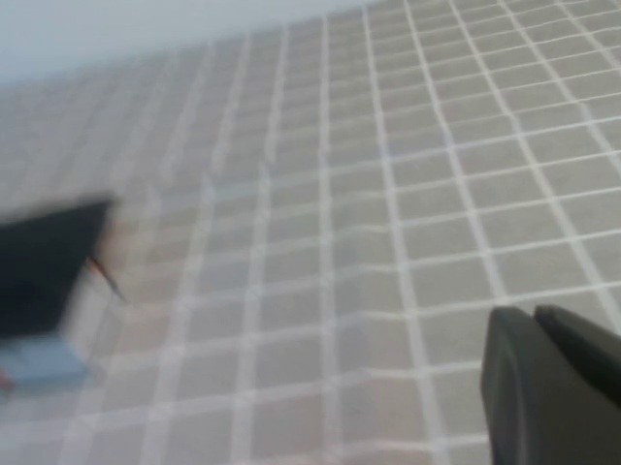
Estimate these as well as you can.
- Quick one: depth of the spot at pixel (369, 409)?
- 28.5cm
- Quick one: depth of the spot at pixel (318, 228)?
- 40.4cm
- Quick one: depth of the spot at pixel (571, 275)?
- 31.8cm
- Quick one: depth of the spot at pixel (39, 137)?
- 64.4cm
